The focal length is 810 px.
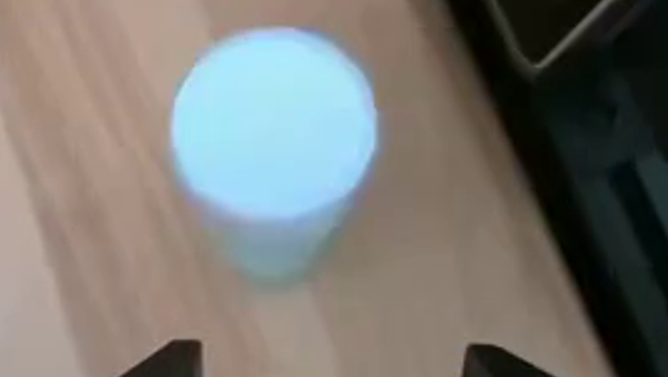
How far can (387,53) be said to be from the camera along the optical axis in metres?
0.176

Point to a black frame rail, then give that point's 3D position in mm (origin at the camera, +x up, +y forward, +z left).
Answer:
(629, 113), at (14, 163, -57)

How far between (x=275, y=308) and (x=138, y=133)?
4.6 centimetres

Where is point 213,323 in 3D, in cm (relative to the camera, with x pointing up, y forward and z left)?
(-2.7, 15.7, 2.4)

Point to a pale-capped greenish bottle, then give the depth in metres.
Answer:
[275, 126], 0.104 metres

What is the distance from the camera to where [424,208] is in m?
0.167

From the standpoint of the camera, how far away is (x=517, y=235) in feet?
0.549

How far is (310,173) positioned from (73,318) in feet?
0.250

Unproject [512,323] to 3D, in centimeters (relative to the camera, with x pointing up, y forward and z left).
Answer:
(-2.7, 16.2, -3.5)

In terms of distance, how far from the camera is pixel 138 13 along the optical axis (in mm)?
174

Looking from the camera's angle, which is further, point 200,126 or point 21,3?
point 21,3

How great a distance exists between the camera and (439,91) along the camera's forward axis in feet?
0.574

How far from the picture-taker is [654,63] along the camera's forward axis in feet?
0.470

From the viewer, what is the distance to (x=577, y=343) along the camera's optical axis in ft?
0.533

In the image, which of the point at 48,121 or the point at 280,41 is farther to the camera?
the point at 48,121

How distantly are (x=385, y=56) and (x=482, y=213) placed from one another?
3.9cm

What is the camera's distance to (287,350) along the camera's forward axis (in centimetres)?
15.7
